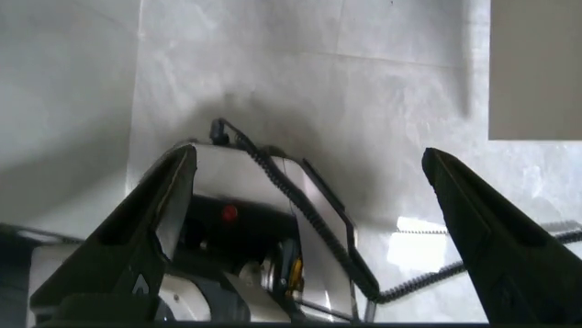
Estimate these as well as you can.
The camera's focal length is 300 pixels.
**Question:** In this picture, how far from the camera is the spot at <329, 44> in cm?
**Answer:** 72.4 centimetres

**Question:** In this picture, how far from the camera is the spot at <300, 68> in cm?
**Answer:** 74.4 centimetres

**Question:** In this picture, how far from the camera is the spot at <274, 100> in cm?
**Answer:** 76.6 centimetres

**Question:** In this picture, how far from the camera is the spot at <458, 45> in cm?
**Answer:** 65.8 centimetres

**Question:** In this picture, how far from the camera is the spot at <480, 38> in cm?
**Answer:** 64.7 centimetres

**Question:** In this picture, how far from the camera is the spot at <144, 29> in cm?
**Answer:** 83.1 centimetres

**Question:** depth from camera for the spot at <388, 189>
Measure in cm.
**Answer:** 71.3 centimetres

**Question:** If I drew a straight line from the spot at <458, 45> to the spot at <144, 29>, how long would it be in cm?
**Answer:** 80.4 centimetres

